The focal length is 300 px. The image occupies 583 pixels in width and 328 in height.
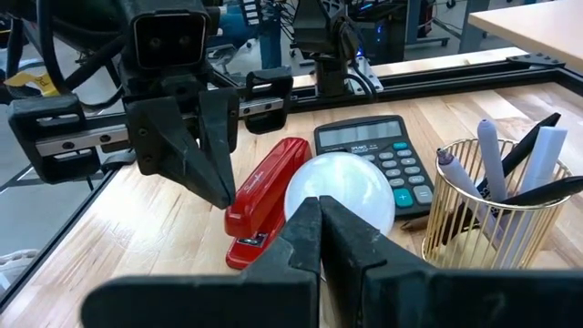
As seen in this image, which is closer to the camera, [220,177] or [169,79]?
[220,177]

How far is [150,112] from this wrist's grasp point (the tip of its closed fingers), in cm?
12.4

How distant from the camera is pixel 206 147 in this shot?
18.4 centimetres

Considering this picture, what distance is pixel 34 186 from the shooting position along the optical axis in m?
1.89

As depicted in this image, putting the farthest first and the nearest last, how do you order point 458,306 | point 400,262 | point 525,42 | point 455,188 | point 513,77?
point 525,42 → point 513,77 → point 455,188 → point 400,262 → point 458,306

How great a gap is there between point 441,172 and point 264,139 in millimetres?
313

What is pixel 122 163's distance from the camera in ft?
1.58

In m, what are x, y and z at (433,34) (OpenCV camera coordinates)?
(1.441, -1.320, 2.987)

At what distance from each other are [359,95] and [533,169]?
1.104 ft

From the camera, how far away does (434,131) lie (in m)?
0.42

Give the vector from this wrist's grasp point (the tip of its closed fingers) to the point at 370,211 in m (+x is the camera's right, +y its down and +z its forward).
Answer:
(0.026, 0.003, 0.026)

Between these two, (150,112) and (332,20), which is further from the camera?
(332,20)

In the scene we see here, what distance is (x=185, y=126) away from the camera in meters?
0.20

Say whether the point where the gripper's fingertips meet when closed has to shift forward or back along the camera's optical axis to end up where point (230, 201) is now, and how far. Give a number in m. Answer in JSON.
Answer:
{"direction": "forward", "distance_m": 0.057}

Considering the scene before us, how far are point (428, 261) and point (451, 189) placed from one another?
89 mm

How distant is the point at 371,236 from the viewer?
0.240ft

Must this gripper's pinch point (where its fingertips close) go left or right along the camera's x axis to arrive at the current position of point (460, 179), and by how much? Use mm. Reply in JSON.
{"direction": "right", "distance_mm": 101}

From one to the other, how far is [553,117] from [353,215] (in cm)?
19.8

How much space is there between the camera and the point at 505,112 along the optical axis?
434 mm

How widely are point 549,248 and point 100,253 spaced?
0.44 m

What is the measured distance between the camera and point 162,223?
1.162 feet

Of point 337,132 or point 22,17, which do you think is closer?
point 22,17

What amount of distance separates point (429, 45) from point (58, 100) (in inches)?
126.33

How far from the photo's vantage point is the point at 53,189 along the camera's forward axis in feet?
6.01

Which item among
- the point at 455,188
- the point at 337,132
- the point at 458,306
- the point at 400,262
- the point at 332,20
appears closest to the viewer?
the point at 458,306

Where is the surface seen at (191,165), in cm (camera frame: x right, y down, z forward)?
(-5.7, 0.0, 17.0)

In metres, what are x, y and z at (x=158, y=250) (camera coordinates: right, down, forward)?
(-0.143, 0.093, 0.321)
